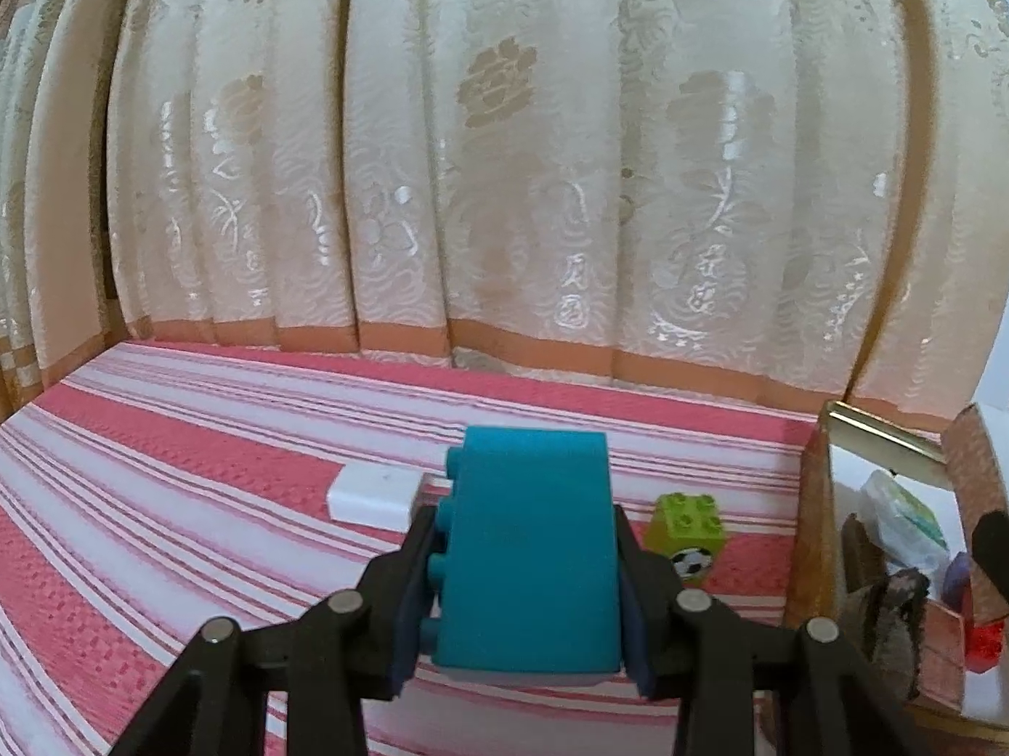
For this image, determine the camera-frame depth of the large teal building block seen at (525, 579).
It's 9.0 centimeters away.
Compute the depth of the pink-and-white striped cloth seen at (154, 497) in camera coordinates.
The camera is 21.2 centimeters from the pink-and-white striped cloth seen at (154, 497).
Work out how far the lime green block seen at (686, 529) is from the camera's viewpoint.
It's 19.4 centimeters away.
